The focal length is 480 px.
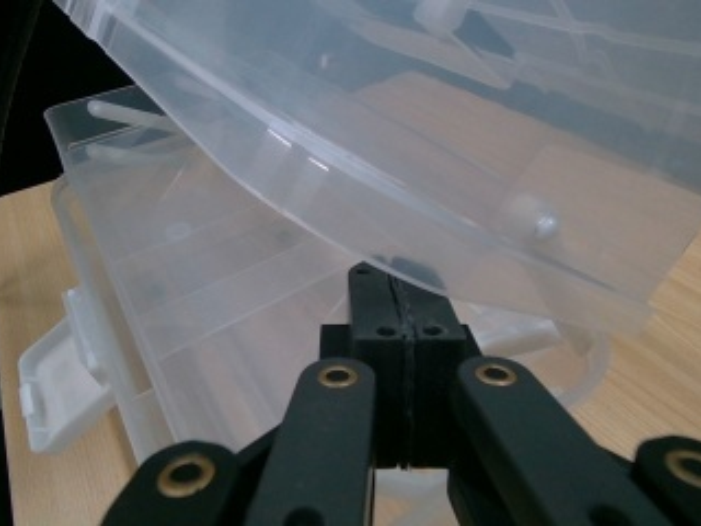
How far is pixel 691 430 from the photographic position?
0.27 metres

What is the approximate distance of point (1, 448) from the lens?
13.25 inches

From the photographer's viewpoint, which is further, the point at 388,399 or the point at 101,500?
the point at 101,500

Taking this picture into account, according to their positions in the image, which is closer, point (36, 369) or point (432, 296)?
point (432, 296)

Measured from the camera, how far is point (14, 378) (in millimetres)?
330

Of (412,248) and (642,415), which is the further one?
(642,415)

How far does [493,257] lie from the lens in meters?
0.09

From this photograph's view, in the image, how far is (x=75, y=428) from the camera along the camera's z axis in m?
0.22

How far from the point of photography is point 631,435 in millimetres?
273

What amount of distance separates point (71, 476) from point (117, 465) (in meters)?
0.03

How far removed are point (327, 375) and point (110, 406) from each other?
187mm

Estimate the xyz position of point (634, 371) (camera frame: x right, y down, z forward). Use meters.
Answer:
(0.183, 0.070, 0.306)

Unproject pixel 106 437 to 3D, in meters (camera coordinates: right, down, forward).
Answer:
(-0.150, 0.107, 0.290)

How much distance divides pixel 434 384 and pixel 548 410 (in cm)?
2.1

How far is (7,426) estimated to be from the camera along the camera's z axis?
0.30m

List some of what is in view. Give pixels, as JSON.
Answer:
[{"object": "raised lid", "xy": [434, 141]}]

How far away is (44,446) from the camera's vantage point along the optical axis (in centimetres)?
21.1

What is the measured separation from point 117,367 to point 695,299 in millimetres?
385
